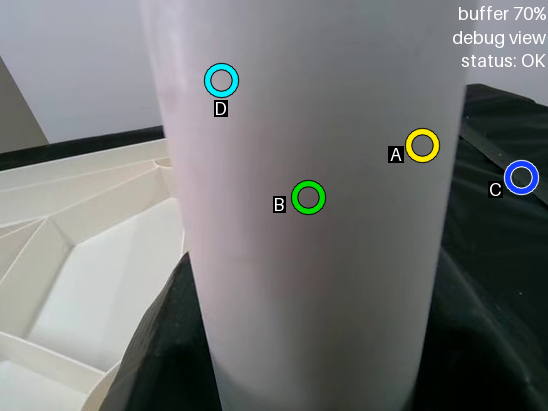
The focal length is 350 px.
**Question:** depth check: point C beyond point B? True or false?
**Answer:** True

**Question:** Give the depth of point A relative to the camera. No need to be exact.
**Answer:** Around 0.05 m

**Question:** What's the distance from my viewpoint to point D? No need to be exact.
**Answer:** Around 0.05 m

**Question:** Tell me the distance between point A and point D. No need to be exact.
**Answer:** Around 0.03 m

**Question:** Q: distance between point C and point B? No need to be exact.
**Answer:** Around 0.36 m

